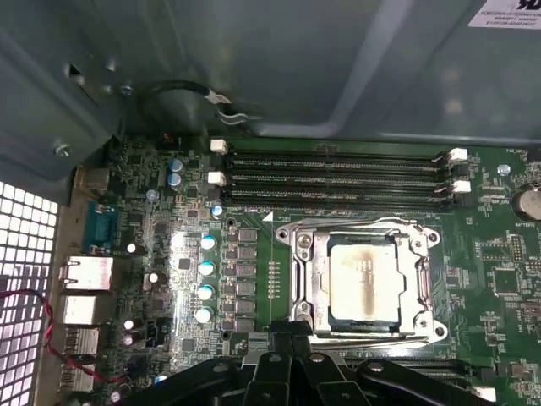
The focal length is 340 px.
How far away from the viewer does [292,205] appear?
0.21m

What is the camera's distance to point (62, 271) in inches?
6.76

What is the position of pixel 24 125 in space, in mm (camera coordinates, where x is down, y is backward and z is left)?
(-30, -122, 91)

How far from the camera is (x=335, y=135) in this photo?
222 mm

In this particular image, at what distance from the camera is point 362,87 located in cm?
16.9

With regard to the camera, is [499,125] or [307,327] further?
[499,125]

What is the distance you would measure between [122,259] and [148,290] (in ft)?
0.08

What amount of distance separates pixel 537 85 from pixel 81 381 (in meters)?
0.28

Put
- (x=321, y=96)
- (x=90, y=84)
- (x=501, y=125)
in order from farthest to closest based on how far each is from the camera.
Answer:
1. (x=501, y=125)
2. (x=321, y=96)
3. (x=90, y=84)

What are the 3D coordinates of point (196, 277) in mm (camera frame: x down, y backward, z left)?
(42, -203, 45)

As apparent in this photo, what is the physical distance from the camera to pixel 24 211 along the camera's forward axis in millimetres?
146

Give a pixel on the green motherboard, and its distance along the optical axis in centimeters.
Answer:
[254,261], 20.6 centimeters

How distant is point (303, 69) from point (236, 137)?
77 mm

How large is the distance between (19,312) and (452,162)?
246 mm

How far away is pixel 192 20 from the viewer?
131 millimetres

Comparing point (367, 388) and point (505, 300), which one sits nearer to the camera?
point (367, 388)

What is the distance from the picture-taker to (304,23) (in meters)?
0.13

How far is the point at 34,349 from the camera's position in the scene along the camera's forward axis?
6.09 inches
